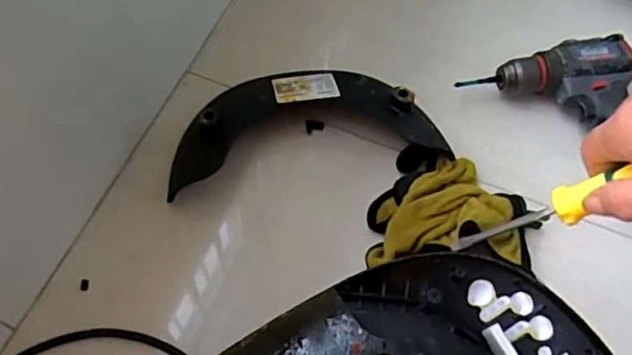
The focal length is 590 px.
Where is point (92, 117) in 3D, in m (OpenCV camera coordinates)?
(-0.328, -0.088, 0.863)

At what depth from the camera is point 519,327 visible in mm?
444

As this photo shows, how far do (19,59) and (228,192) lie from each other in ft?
1.344

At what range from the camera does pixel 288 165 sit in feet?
2.000

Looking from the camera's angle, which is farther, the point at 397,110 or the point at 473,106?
the point at 473,106

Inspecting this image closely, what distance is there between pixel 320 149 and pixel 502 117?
207 mm

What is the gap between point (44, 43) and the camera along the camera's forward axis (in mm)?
815

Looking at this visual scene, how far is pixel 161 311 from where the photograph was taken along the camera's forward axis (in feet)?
1.772

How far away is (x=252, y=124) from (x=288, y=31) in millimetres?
162

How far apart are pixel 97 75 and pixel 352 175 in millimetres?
465

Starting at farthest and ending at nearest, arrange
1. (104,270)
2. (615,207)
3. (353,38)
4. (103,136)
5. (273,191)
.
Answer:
(103,136)
(353,38)
(273,191)
(104,270)
(615,207)

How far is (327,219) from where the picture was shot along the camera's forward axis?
2.040 ft

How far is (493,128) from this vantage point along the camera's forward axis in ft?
2.102

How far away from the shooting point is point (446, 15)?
28.81 inches

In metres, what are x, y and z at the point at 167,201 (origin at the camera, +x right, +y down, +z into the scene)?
(-0.142, 0.023, 0.563)

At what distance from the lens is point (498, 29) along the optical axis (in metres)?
0.739

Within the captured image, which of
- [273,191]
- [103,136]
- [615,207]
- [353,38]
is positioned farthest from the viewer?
[103,136]

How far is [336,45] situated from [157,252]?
32.7 cm

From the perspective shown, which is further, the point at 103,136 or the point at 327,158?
the point at 103,136

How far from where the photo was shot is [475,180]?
605 mm

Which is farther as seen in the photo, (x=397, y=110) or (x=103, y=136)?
(x=103, y=136)

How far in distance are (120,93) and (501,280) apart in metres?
0.661

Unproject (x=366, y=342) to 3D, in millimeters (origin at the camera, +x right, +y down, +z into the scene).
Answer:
(34, 110, 390)
